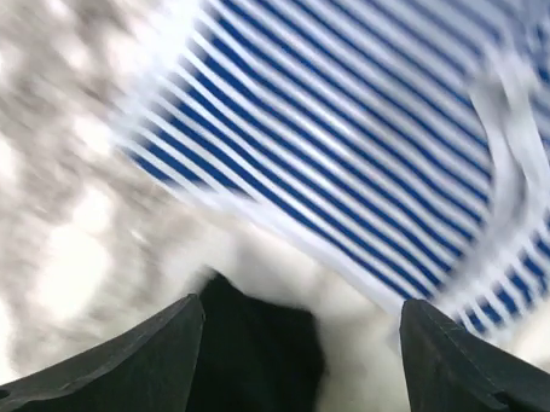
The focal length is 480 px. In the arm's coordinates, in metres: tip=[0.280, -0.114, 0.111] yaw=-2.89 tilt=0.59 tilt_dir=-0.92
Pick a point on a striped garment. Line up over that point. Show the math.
Striped garment: pixel (443, 122)
Going straight down, the gripper lands at: (361, 223)
Gap right in the picture ≈ 0.036 m
Gap up in the picture ≈ 0.052 m
Picture right, in the arm's axes = (cos(yaw), sin(yaw)) = (cos(-2.89), sin(-2.89)) = (-0.969, -0.249)
Picture up, in the arm's axes = (-sin(yaw), cos(yaw)) = (0.249, -0.969)
Move = gap right × picture right + gap up × picture up = 0.036 × (-0.969, -0.249) + 0.052 × (0.249, -0.969) = (-0.022, -0.059) m
Goal = tip + move = (0.280, -0.114) + (-0.022, -0.059) = (0.258, -0.173) m
Length of the move = √((-0.022)² + (-0.059)²) = 0.063 m
Already lined up (within 0.02 m)? 0.063 ≥ 0.02, so no
